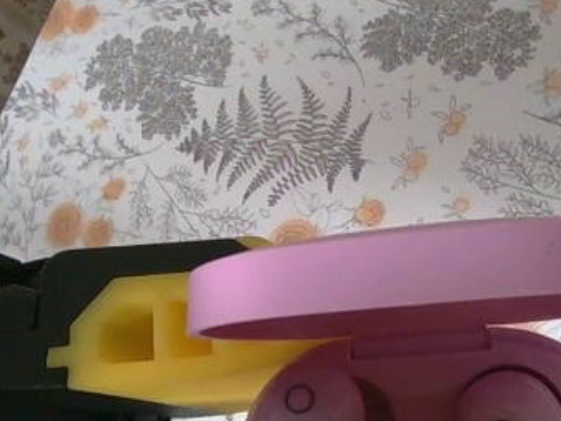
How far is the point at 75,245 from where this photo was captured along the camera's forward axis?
1.745 feet

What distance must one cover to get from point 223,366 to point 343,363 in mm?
22

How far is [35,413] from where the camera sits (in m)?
0.13

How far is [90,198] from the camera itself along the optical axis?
540 mm

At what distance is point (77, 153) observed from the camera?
0.56 metres

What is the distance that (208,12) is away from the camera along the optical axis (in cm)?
54.3

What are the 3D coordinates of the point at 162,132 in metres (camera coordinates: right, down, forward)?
(-0.095, -0.063, 0.526)

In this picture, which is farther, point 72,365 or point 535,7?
point 535,7

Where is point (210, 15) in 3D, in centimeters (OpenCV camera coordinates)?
(-5.8, -16.1, 54.1)

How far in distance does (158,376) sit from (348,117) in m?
0.36

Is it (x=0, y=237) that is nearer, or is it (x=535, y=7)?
(x=535, y=7)

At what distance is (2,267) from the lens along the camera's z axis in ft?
0.47

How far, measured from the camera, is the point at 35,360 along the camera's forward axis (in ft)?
0.38

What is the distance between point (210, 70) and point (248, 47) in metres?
0.04

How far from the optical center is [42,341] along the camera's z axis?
11.7 centimetres

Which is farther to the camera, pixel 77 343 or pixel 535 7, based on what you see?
pixel 535 7

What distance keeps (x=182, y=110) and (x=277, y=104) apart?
8.6 centimetres
